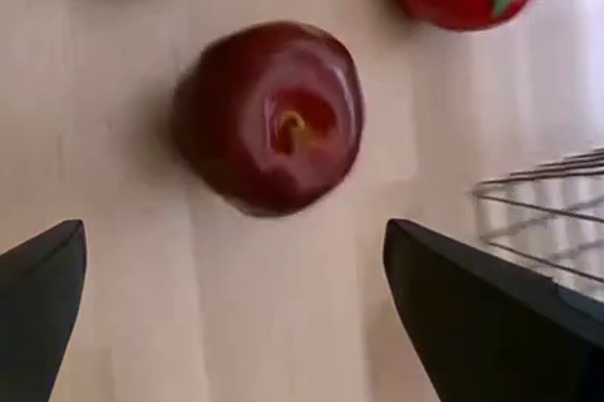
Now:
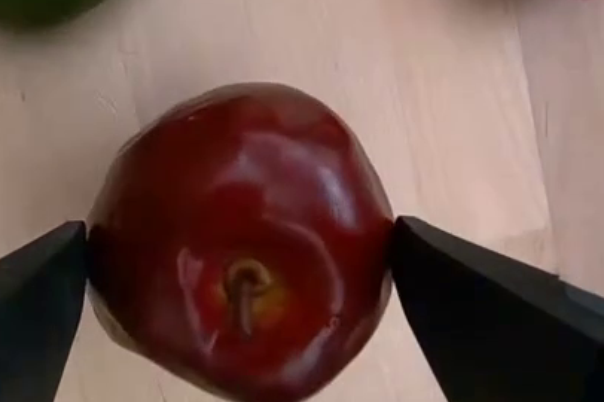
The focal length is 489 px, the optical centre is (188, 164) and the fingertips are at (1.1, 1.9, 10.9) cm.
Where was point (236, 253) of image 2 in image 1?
[286, 106]
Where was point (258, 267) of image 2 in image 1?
[297, 117]
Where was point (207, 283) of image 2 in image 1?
[273, 119]
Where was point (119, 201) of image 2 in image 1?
[205, 77]
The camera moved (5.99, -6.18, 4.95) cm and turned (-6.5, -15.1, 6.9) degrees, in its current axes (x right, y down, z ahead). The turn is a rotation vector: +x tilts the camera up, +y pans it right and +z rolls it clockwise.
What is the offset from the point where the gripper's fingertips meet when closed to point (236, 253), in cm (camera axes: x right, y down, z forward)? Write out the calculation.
Same point in image 1: (286, 106)
Lens distortion: small
Corrected for the turn = (286, 106) rotated by (6.5, 15.1, -6.9) degrees = (422, 19)
Parallax in y = 19 - 253 = -234 px
Pixels from centre = 19 - 164 = -145 px
Depth = (focal length × move down - pixels from centre × move ahead) / parallax = (489 × (-6.18) - (-145) × 4.95) / (-234) = (-3022.02 - (-717.75)) / (-234) = -2304.27 / (-234) = 9.8 cm
Right of the camera = (x - centre x) × depth / focal length = (236 - 188) × 9.8 / 489 = 1.0 cm
Down from the camera = (y - centre y) × depth / focal length = (253 - 164) × 9.8 / 489 = 1.8 cm
Offset = (right, down, depth) - fingertips = (1.0, 1.8, 9.8) - (1.1, 1.9, 10.9) = (-0.1, -0.1, -1.1) cm
Between the fingers? yes
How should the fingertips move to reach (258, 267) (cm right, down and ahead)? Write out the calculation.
Same point in image 1: (297, 117)
Lens distortion: small
Corrected for the turn = (297, 117) rotated by (6.5, 15.1, -6.9) degrees = (437, 29)
Parallax in y = 29 - 267 = -238 px
Pixels from centre = 29 - 164 = -135 px
Depth = (focal length × move down - pixels from centre × move ahead) / parallax = (489 × (-6.18) - (-135) × 4.95) / (-238) = (-3022.02 - (-668.25)) / (-238) = -2353.77 / (-238) = 9.9 cm
Right of the camera = (x - centre x) × depth / focal length = (258 - 188) × 9.9 / 489 = 1.4 cm
Down from the camera = (y - centre y) × depth / focal length = (267 - 164) × 9.9 / 489 = 2.1 cm
Offset = (right, down, depth) - fingertips = (1.4, 2.1, 9.9) - (1.1, 1.9, 10.9) = (0.3, 0.2, -1.0) cm
Between the fingers? yes
